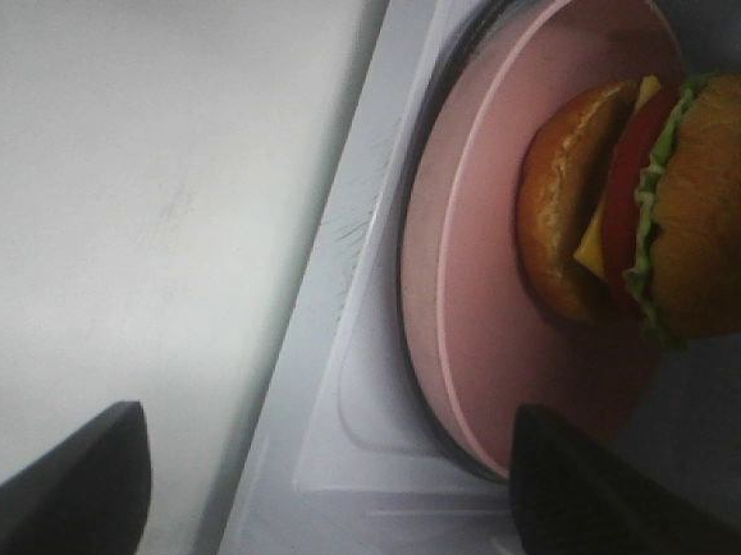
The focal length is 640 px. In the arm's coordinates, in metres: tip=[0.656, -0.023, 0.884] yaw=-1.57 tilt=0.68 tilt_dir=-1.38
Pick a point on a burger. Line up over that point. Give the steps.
Burger: at (629, 203)
Where the gripper would land: (84, 298)
Gap right in the picture ≈ 0.172 m
Gap up in the picture ≈ 0.031 m
Picture right, in the arm's axes = (cos(yaw), sin(yaw)) = (cos(-1.57), sin(-1.57)) = (0.001, -1.000)
Picture up, in the arm's axes = (-sin(yaw), cos(yaw)) = (1.000, 0.001)
Move = gap right × picture right + gap up × picture up = 0.172 × (0.001, -1.000) + 0.031 × (1.000, 0.001) = (0.031, -0.172) m
Goal = tip + move = (0.656, -0.023) + (0.031, -0.172) = (0.687, -0.195) m
Distance to move = √(0.031² + (-0.172)²) = 0.175 m
Lined up before moving (within 0.02 m)? 0.175 ≥ 0.02, so no
